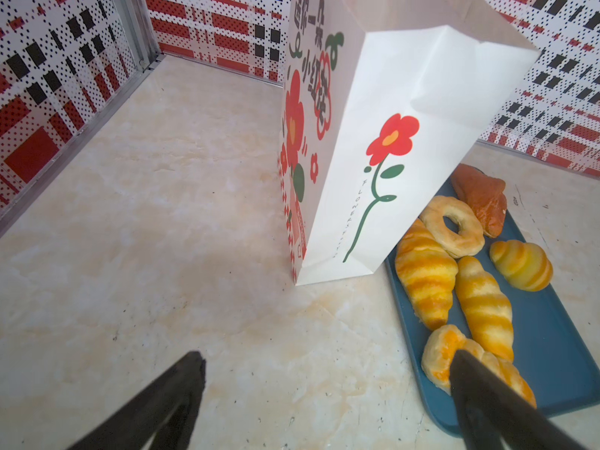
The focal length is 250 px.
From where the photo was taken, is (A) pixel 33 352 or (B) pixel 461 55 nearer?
(B) pixel 461 55

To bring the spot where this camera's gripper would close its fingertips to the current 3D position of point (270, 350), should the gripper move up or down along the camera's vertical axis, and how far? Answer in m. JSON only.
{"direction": "down", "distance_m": 0.077}

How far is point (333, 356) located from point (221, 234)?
0.647 feet

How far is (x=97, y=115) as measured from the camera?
485 mm

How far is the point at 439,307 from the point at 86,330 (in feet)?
1.236

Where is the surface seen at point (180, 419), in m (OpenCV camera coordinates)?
(-0.040, 0.061, 0.091)

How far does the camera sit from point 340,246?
0.877 ft

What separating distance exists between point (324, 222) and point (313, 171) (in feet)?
0.143

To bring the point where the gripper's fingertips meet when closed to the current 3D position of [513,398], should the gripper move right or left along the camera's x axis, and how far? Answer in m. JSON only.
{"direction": "right", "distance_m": 0.048}

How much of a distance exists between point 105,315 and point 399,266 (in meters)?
0.332

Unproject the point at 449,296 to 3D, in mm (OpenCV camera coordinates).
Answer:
(187, 83, 297)

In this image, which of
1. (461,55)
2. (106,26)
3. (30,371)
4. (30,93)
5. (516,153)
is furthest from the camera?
(516,153)

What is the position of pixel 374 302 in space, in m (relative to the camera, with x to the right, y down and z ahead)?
(0.099, 0.094, 0.323)

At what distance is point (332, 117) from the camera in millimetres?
148

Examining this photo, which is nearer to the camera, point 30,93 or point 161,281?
point 161,281

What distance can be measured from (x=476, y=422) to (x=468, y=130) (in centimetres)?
16.0

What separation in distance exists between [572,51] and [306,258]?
644 mm

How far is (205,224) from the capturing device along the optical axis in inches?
13.73

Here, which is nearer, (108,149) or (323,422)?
(323,422)

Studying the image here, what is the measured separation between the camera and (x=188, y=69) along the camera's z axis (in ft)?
1.684

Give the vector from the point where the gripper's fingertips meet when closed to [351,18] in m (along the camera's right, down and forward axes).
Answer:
(0.014, -0.137, 0.018)

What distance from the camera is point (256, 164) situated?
1.357ft

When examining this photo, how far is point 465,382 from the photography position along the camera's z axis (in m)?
0.077

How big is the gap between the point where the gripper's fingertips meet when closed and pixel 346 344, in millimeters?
219

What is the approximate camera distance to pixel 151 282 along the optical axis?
303 mm

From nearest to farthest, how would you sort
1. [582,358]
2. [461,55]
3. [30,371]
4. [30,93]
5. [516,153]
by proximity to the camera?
[461,55] < [30,371] < [582,358] < [30,93] < [516,153]

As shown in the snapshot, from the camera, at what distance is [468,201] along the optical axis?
406 mm
